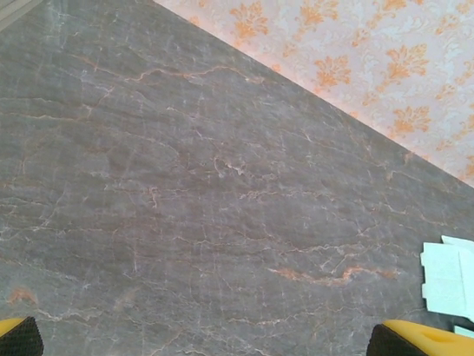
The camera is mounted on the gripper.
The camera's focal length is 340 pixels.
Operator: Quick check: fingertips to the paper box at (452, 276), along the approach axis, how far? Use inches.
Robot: 10.6 in.
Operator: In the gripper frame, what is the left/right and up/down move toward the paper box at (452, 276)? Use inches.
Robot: Right: 11.8 in, down: 7.1 in.
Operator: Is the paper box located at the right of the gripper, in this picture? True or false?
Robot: True.
